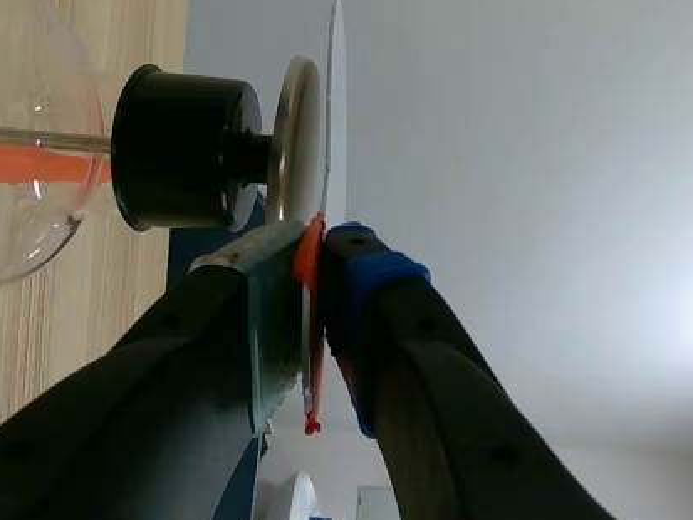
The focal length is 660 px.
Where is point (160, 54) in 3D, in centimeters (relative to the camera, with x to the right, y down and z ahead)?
(-13.4, -14.9, 47.4)

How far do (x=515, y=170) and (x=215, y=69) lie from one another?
0.658 metres

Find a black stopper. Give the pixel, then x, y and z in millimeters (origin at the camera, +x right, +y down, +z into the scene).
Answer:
[177, 148], at (-36, -24, 140)

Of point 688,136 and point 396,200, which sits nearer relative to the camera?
point 688,136

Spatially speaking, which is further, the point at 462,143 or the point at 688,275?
the point at 688,275

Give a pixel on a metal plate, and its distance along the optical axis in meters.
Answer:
[292, 138], 0.139 meters

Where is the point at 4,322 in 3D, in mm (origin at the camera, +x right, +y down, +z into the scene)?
(-159, 29, 314)

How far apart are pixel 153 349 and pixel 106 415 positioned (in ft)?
0.042

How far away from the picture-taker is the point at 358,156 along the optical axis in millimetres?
1419

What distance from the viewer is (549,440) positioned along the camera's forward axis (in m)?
2.692

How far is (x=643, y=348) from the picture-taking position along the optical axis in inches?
78.71

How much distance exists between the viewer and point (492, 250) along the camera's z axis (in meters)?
1.657

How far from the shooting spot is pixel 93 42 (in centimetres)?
36.7

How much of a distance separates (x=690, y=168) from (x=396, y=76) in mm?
667

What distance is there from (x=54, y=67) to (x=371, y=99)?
39.24 inches

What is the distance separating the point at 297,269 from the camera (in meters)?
0.117

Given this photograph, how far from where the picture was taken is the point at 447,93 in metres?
1.245

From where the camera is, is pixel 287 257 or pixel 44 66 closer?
pixel 287 257

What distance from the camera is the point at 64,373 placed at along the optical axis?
38.1 centimetres
